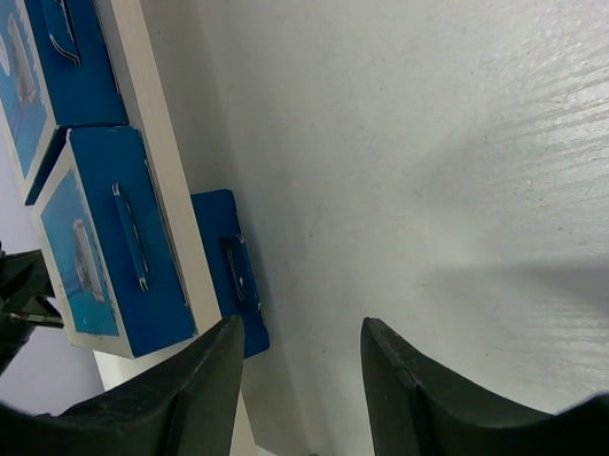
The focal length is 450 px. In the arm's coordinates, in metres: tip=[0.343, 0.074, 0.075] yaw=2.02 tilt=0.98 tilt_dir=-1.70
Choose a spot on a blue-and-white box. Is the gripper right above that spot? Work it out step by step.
Blue-and-white box: pixel (123, 305)
Spot straight below the gripper: (423, 267)
Offset right in the picture ≈ -0.099 m
Offset up in the picture ≈ -0.028 m
Picture right, in the arm's axes = (cos(yaw), sin(yaw)) = (cos(2.02), sin(2.02)) = (-0.434, 0.901)
Picture up, in the arm's axes = (-sin(yaw), cos(yaw)) = (-0.901, -0.434)
Move = offset right × picture right + offset up × picture up = -0.099 × (-0.434, 0.901) + (-0.028) × (-0.901, -0.434) = (0.068, -0.077) m
New position = tip + move = (0.343, 0.074) + (0.068, -0.077) = (0.411, -0.003) m
Distance to move = √(0.068² + (-0.077)²) = 0.103 m
Lined up (within 0.02 m)? 0.103 ≥ 0.02, so no
